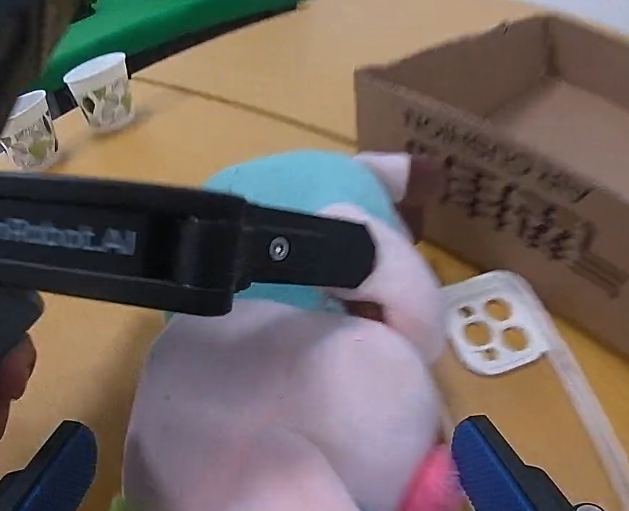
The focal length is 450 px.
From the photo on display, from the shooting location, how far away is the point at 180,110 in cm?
44.6

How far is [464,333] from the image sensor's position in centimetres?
21.6

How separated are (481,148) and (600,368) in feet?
0.413

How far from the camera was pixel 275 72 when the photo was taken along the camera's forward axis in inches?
19.24

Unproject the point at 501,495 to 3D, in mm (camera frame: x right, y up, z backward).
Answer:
(44, -52, -84)

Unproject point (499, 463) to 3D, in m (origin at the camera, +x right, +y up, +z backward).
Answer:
(0.043, -0.046, -0.088)

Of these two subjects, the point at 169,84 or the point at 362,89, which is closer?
the point at 362,89

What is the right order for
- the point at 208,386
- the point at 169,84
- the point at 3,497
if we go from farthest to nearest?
the point at 169,84 → the point at 208,386 → the point at 3,497

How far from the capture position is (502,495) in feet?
0.272

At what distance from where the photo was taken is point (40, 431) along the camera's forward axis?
19.5 centimetres

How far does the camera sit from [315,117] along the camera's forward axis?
1.308 ft

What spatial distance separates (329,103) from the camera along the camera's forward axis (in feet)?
1.370

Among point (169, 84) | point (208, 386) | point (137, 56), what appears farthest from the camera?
point (137, 56)

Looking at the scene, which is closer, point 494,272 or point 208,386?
point 208,386

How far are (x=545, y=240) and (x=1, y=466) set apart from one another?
0.312m

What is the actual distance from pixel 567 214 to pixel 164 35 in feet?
3.492

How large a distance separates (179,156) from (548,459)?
352mm

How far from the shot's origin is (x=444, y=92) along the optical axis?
314mm

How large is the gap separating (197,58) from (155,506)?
0.588 m

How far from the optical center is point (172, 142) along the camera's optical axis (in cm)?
39.4

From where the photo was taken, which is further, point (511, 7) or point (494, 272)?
point (511, 7)

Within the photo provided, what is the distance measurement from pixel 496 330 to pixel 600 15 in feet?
2.811

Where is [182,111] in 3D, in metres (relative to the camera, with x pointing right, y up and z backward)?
(-0.136, 0.155, -0.442)
